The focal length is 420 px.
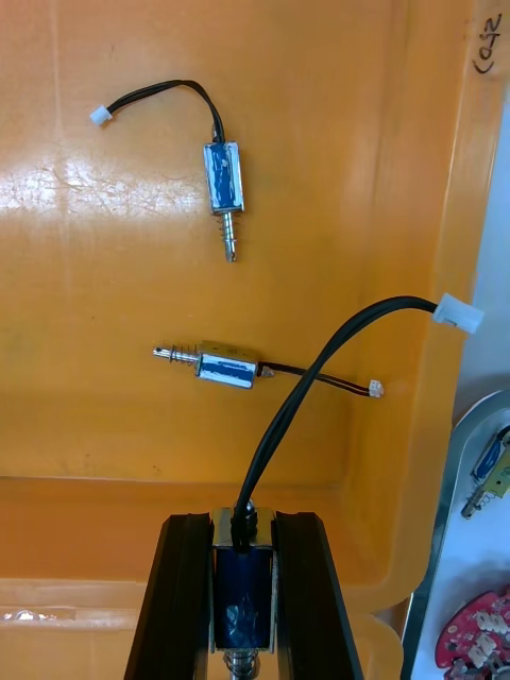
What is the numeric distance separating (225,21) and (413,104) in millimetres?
91

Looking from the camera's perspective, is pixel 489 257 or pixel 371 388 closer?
pixel 371 388

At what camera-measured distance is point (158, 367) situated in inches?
8.81

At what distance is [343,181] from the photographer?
0.659 ft

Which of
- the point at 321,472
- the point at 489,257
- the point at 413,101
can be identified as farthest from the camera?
the point at 321,472

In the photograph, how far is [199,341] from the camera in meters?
0.220

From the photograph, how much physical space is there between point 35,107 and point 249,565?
0.209 meters

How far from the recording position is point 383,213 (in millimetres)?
196

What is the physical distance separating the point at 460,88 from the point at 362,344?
4.76 inches

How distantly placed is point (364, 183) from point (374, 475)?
0.460 ft

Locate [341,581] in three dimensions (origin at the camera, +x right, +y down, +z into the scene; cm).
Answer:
(4.3, 11.1, 18.2)

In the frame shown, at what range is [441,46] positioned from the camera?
14.4 cm

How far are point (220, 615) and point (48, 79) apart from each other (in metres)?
0.220

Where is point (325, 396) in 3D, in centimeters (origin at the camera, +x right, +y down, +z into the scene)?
(4.4, 3.7, 22.9)

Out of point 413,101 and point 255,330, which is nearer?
point 413,101

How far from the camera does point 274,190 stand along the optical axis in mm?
202

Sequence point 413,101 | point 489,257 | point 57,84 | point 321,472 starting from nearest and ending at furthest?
point 413,101, point 57,84, point 489,257, point 321,472

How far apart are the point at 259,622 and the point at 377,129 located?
198mm

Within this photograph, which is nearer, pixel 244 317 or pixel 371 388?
pixel 371 388

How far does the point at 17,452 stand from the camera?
23.5 centimetres

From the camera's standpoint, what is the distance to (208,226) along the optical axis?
0.675 feet

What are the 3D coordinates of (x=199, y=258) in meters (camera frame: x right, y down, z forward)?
(-0.023, -0.036, 0.210)

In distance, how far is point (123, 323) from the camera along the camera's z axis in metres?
0.218
